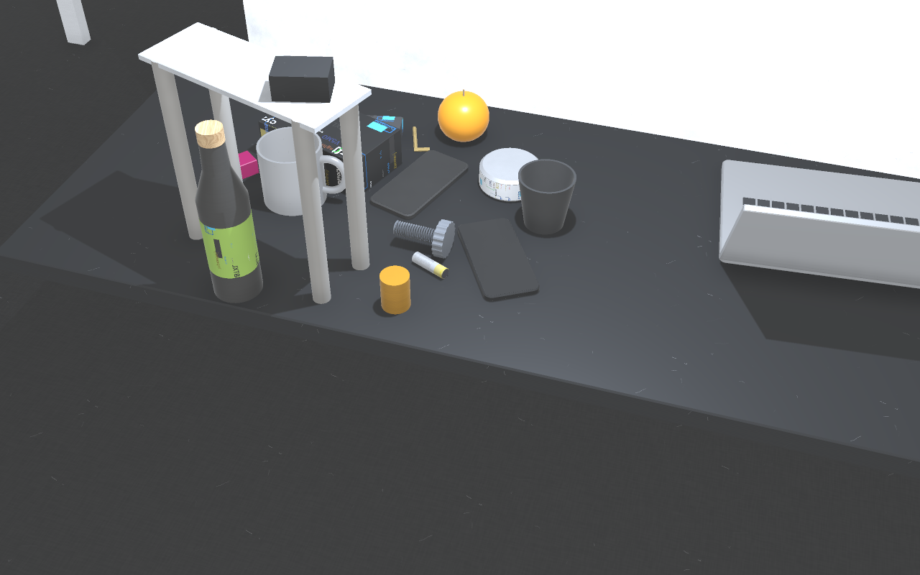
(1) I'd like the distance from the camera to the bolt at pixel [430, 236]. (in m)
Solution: 1.30 m
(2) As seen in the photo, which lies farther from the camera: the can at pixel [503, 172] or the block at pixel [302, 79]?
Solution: the can
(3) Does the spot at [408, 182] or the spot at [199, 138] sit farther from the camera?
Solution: the spot at [408, 182]
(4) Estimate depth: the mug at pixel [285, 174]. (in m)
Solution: 1.33 m
